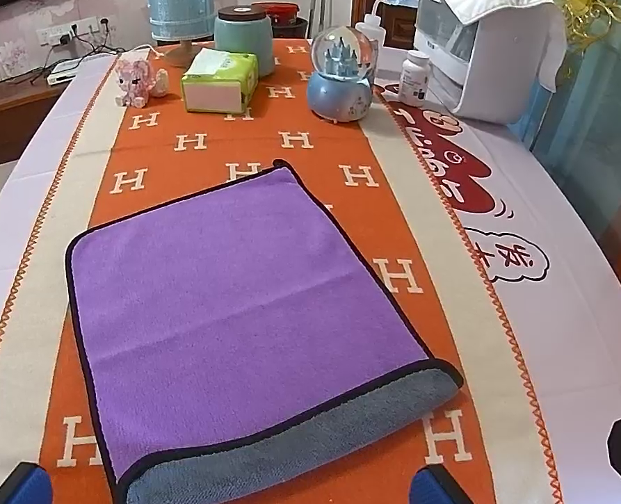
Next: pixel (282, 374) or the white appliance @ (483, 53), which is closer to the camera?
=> Pixel (282, 374).
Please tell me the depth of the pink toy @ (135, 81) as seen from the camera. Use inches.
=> ~25.7 in.
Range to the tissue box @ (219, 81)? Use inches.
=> ~24.5 in.
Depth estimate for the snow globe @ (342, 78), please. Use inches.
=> ~24.4 in.
